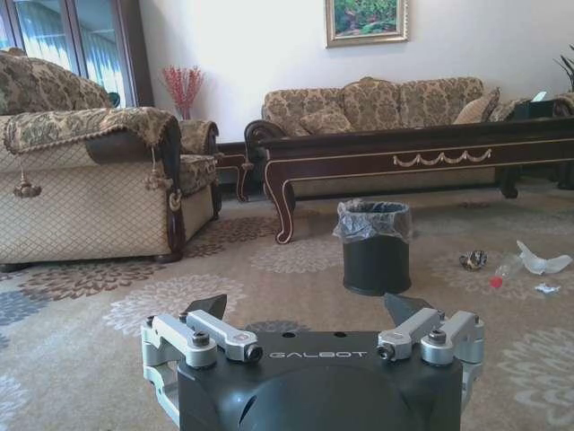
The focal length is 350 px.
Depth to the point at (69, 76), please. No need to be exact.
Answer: Around 73 in
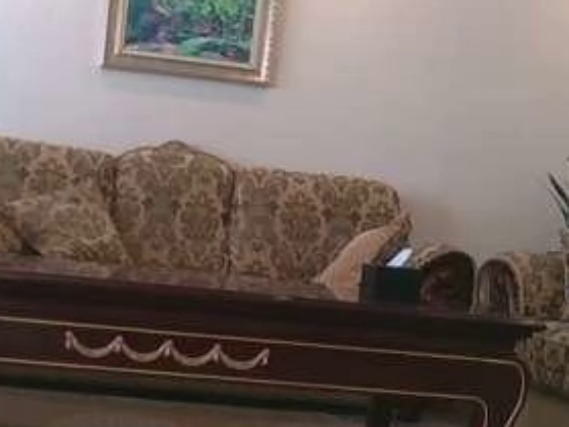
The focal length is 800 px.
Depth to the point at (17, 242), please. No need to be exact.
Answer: Around 120 in
